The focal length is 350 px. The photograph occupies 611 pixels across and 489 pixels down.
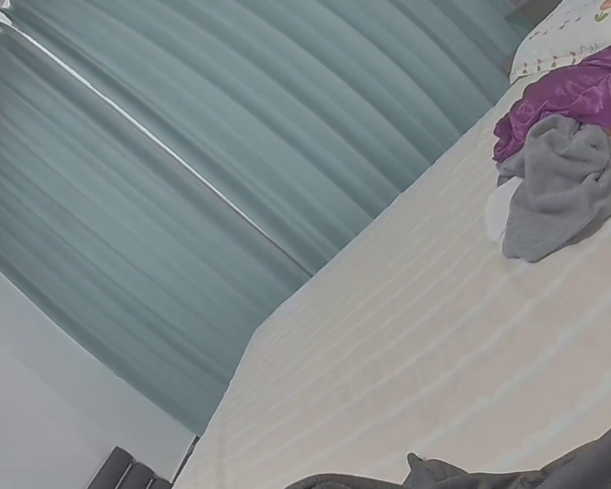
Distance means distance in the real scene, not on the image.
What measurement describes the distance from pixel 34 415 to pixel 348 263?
2.36 meters

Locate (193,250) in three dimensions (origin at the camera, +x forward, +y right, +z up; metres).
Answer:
(1.898, -0.612, -0.022)

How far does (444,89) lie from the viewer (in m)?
1.52

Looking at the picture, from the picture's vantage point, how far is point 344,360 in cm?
64.7

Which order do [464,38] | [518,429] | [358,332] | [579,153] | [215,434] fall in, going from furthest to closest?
[464,38]
[215,434]
[358,332]
[579,153]
[518,429]

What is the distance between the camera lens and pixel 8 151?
186.5 cm

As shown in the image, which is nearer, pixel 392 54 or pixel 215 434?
pixel 215 434

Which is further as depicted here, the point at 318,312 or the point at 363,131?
the point at 363,131

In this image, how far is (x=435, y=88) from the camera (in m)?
1.52

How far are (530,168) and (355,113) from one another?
49.76 inches

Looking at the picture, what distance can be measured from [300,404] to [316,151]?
1265mm

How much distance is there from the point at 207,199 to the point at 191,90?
21.25 inches

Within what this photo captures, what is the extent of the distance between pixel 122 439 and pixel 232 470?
6.458 ft

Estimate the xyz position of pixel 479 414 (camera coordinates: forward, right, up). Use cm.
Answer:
(31.2, 18.0, -16.2)

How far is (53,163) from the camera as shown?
1851 millimetres

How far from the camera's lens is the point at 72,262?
6.705 ft

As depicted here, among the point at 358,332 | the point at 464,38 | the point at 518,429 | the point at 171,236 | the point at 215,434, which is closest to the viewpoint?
the point at 518,429

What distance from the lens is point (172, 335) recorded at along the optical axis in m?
2.11

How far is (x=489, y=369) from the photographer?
35.1 cm

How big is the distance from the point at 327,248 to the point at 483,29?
1.26 m

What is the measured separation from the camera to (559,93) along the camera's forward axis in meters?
0.47

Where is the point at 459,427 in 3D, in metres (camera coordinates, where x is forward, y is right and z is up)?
(0.319, 0.163, -0.180)

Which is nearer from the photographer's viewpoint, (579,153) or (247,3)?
(579,153)
